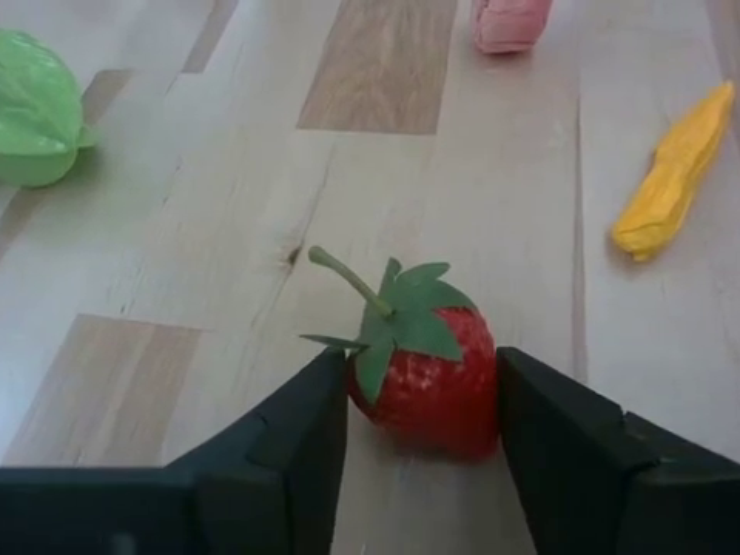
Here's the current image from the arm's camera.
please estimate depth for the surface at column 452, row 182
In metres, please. 0.146
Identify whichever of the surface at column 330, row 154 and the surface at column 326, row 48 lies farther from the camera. surface at column 326, row 48
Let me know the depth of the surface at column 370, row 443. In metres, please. 0.111
